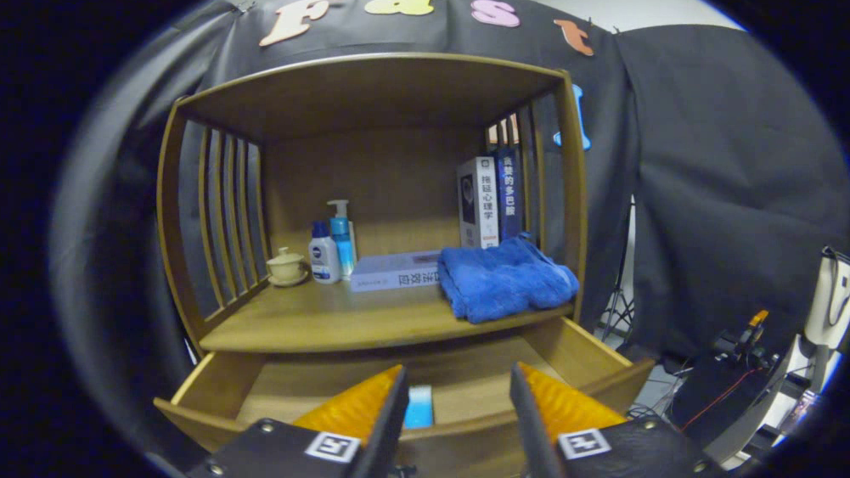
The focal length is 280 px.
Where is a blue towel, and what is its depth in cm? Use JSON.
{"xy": [503, 280], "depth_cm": 32.4}
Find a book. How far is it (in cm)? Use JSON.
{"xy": [476, 191], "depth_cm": 47.3}
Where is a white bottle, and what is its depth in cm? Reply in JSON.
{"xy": [322, 246], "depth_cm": 48.1}
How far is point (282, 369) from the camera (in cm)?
35.4
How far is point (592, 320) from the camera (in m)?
1.114
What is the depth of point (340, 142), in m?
0.515
